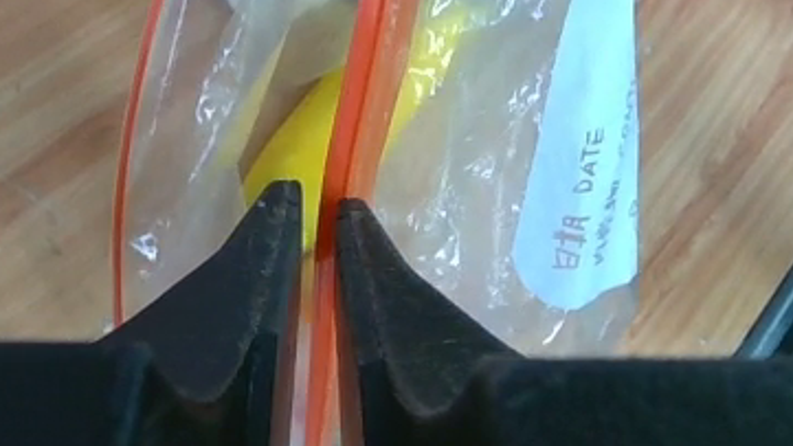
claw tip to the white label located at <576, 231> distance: 5.0 cm.
